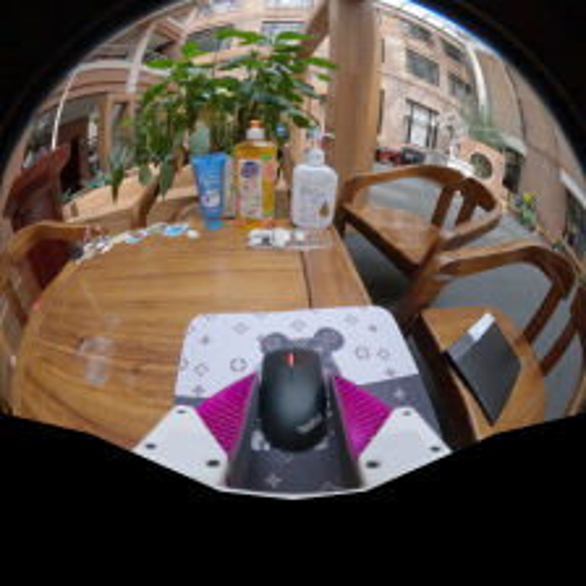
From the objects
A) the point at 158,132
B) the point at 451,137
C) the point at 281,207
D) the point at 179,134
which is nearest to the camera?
the point at 179,134

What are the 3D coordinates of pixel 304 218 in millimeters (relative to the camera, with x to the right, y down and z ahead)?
(23, -148, 442)

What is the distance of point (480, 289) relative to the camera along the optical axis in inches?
50.49

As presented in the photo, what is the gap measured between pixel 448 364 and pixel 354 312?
1.041 ft

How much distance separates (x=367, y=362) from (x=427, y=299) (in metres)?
0.413

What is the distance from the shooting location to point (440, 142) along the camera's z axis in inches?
175.98

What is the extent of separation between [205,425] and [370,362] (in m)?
0.182

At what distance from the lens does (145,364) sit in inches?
8.13

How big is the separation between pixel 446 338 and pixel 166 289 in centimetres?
57.9

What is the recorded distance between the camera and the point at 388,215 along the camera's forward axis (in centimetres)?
102.6

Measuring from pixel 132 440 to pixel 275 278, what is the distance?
0.940 feet

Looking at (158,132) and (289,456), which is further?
(158,132)

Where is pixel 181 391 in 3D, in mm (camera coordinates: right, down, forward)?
(-109, 96, 189)

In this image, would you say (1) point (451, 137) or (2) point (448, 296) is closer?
(2) point (448, 296)

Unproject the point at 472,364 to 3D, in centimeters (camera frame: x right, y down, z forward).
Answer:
(39.9, 16.2, 37.1)

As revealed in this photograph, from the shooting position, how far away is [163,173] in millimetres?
655

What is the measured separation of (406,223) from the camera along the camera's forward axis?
0.971m

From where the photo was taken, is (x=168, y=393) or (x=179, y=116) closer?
(x=168, y=393)

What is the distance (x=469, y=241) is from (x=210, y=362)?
0.852 metres

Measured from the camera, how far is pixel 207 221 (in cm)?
43.9

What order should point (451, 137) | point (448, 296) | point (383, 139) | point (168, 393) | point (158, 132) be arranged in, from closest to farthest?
point (168, 393) → point (158, 132) → point (448, 296) → point (451, 137) → point (383, 139)

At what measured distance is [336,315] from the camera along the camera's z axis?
0.276 metres

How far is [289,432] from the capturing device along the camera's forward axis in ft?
0.493
